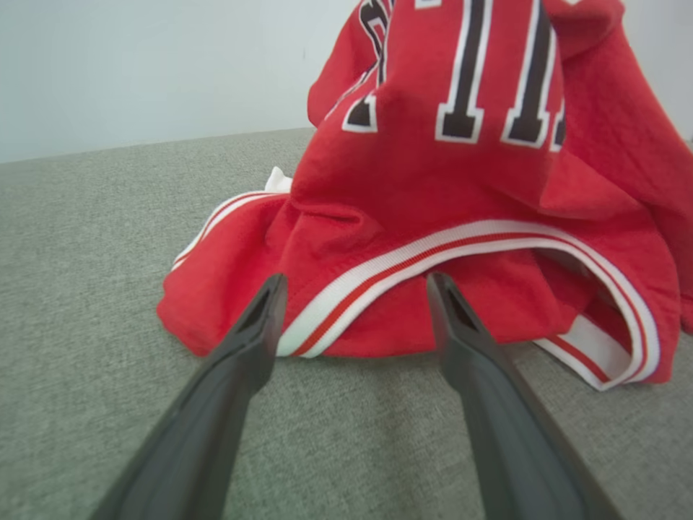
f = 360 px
Pixel (0, 284) and pixel (82, 111): which is further from the camera?
=> pixel (82, 111)
What distance separates pixel (294, 486) from the camera? Answer in inches. Leave out the unit.
=> 4.0
More than 2 inches between the camera and pixel (488, 309)? Write 1 for yes and 0 for no.
=> 1
I want to know how far pixel (561, 391) is from the camera. Answer in inches. Leave out the unit.
=> 5.4
